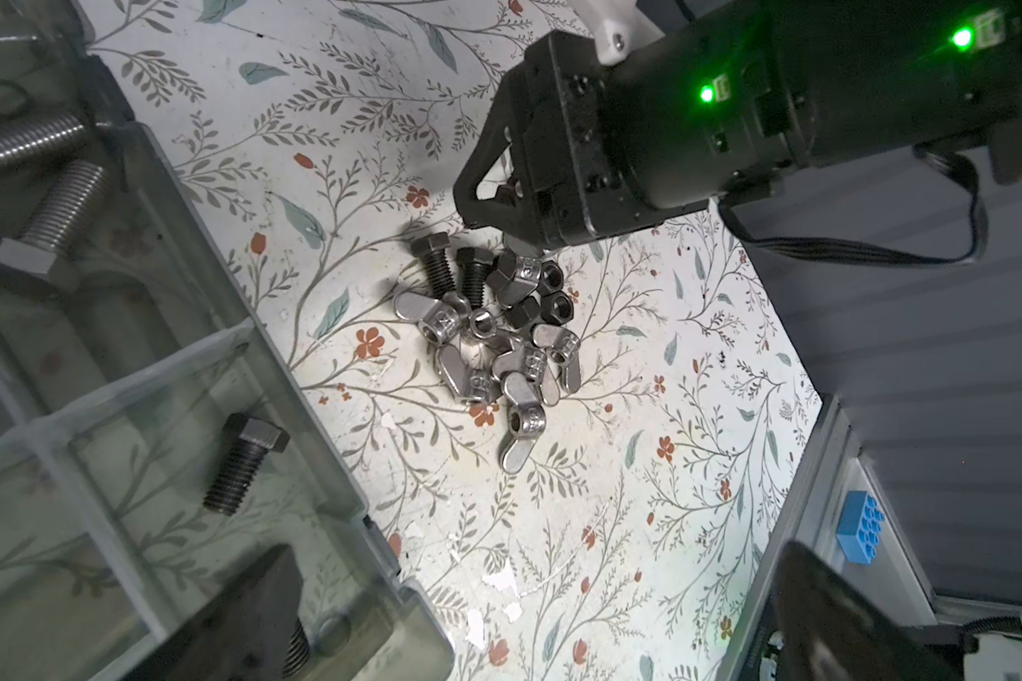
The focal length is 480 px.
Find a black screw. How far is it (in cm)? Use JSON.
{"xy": [429, 248], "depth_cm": 26.5}
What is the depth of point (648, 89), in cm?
16.5
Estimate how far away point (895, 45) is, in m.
0.122
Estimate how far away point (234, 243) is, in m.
0.225
